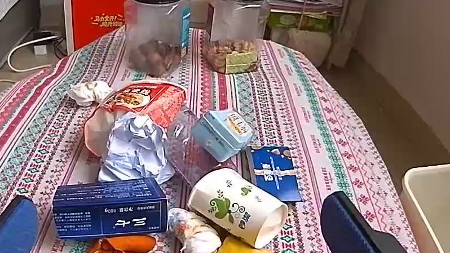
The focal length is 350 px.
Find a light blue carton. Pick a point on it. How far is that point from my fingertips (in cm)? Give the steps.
Where the fingertips would meet: at (179, 192), depth ≈ 13.1 cm
Light blue carton: at (220, 132), depth ≈ 37.1 cm
Forward = object depth - fingertip depth = 37.1 - 13.1 = 24.0 cm
Right of the fingertips ≈ 4.4 cm
Down from the fingertips ≈ -0.2 cm
Straight-line distance = sqrt(forward^2 + right^2 + down^2) = sqrt(24.0^2 + 4.4^2 + (-0.2)^2) = 24.4 cm
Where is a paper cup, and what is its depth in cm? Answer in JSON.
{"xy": [235, 205], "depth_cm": 32.4}
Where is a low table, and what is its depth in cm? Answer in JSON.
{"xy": [305, 123], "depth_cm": 53.1}
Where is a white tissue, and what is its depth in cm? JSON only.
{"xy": [88, 92], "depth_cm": 52.3}
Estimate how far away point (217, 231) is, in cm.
34.0
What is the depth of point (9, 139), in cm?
45.4
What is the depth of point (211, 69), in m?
0.653
